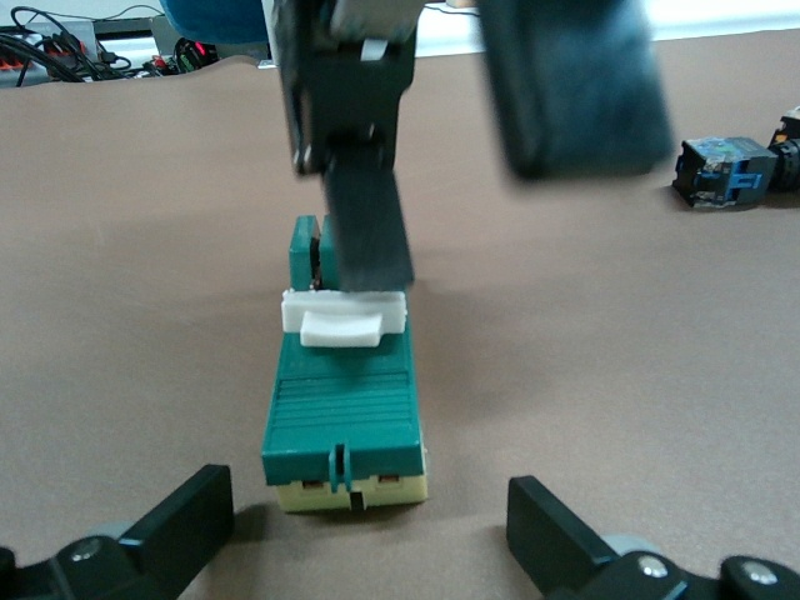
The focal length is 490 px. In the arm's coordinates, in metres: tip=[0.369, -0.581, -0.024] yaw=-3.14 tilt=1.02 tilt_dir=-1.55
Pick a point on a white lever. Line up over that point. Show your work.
White lever: pixel (343, 318)
Going straight down, the gripper lands at: (373, 488)
Gap right in the image: about -0.005 m
Gap up in the image: about 0.020 m
Image right, in the arm's axes = (cos(yaw), sin(yaw)) = (cos(-3.14), sin(-3.14)) = (-1.000, -0.002)
Image up, in the arm's axes = (-sin(yaw), cos(yaw)) = (0.002, -1.000)
Move = gap right * image right + gap up * image up = -0.005 * (-1.000, -0.002) + 0.020 * (0.002, -1.000) = (0.005, -0.020) m
New position = tip + move = (0.369, -0.581) + (0.005, -0.020) = (0.374, -0.601) m
Length of the move = sqrt(0.005^2 + (-0.020)^2) = 0.021 m
Lined up already (within 0.02 m)? 0.021 >= 0.02, so no
